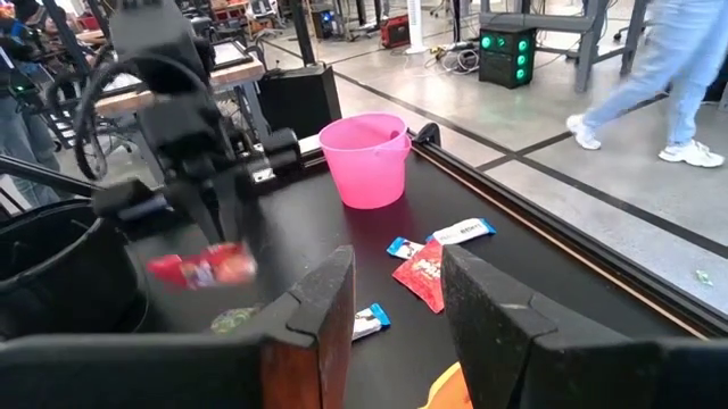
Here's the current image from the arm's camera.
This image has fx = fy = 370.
If you read the image row by row starting at the top edge, which of the red crinkly candy packet at <223, 266> or the pink cup comes up first?
The pink cup.

If this scene were split into depth-ordered layers for compositing, would the layer for the red crinkly candy packet at <223, 266> sit above the layer for the pink cup?
Yes.

If the red crinkly candy packet at <223, 266> is ranked as less distant from the camera than the pink cup, is that ranking correct or wrong?
Correct.

Suppose the camera faces due south. Is the red crinkly candy packet at <223, 266> on the east or west side of the pink cup?
East.

To nest the pink cup onto the red crinkly candy packet at <223, 266>, which horizontal direction must the pink cup move as the camera sees it: right or left?
Left.

Once the picture is rotated 180 degrees, which would have the smaller top-origin y pixel value, the red crinkly candy packet at <223, 266> or the pink cup?
The red crinkly candy packet.

